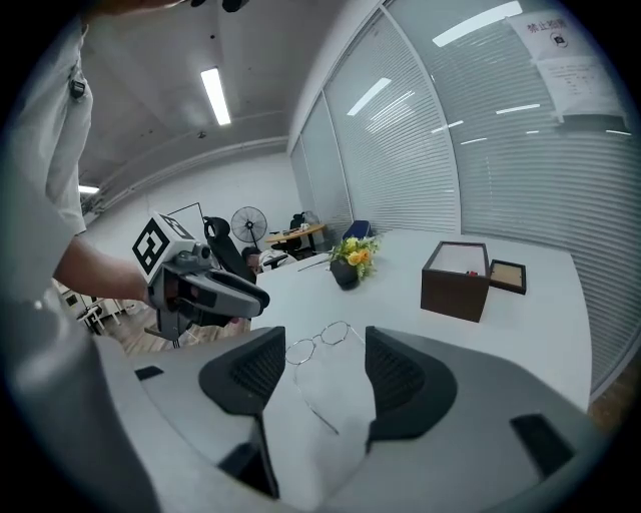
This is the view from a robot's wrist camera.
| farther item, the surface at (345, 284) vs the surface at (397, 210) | The surface at (397, 210) |
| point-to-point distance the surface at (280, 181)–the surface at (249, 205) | 937mm |
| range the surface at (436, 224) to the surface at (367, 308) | 773mm |
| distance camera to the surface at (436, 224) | 779mm |
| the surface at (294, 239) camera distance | 2601mm |
